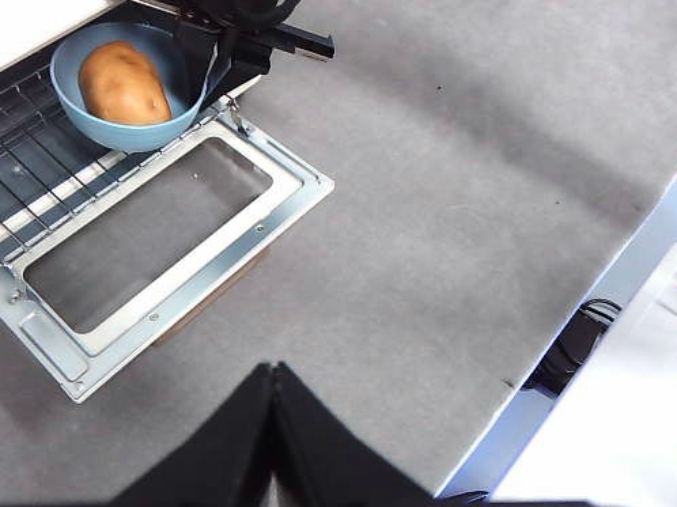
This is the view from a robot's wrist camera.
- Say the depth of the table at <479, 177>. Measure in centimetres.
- ~63.4 cm
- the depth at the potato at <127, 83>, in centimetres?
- ~50.1 cm
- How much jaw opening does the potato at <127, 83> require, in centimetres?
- ~6.5 cm
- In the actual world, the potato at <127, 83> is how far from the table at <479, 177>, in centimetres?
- ~36.0 cm
